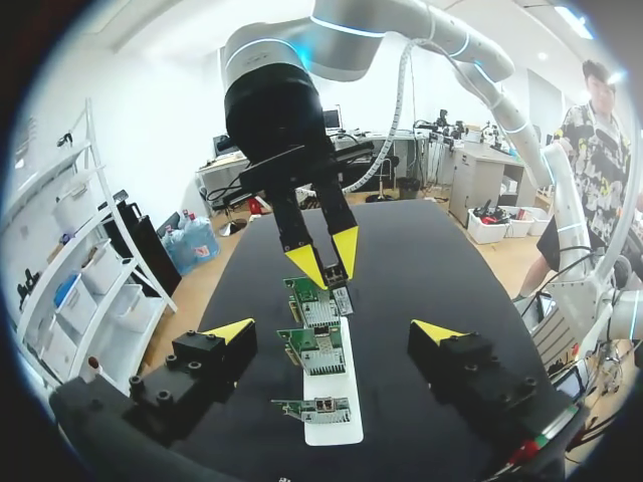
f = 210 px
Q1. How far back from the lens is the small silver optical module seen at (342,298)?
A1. The depth is 0.6 ft.

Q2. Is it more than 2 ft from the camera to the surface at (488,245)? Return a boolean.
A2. True

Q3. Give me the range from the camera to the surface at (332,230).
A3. The surface at (332,230) sits about 0.5 ft away.

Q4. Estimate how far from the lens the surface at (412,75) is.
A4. 6.7 ft from the camera.

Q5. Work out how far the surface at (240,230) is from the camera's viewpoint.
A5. Roughly 7.5 ft from the viewpoint.

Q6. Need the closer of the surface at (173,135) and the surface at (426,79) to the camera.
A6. The nearer one is the surface at (173,135).

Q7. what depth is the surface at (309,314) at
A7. Around 1.0 ft.

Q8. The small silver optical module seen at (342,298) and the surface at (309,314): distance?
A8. Straight line: 0.5 ft.

